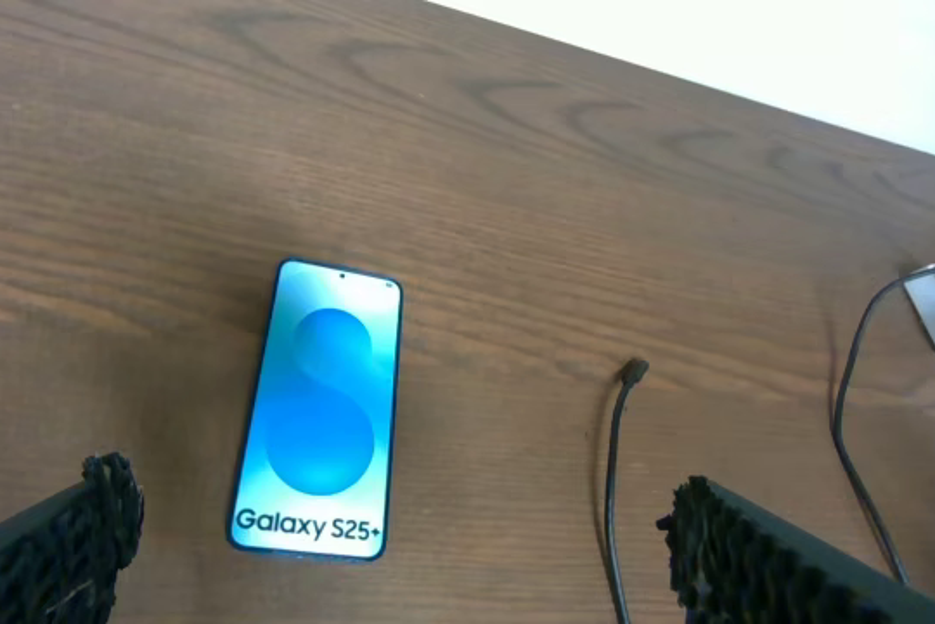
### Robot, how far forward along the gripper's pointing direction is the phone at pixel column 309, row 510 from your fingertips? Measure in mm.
About 128 millimetres

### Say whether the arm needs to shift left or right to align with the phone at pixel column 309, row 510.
Left

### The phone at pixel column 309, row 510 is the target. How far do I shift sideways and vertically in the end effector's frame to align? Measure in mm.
Left 45 millimetres, then down 130 millimetres

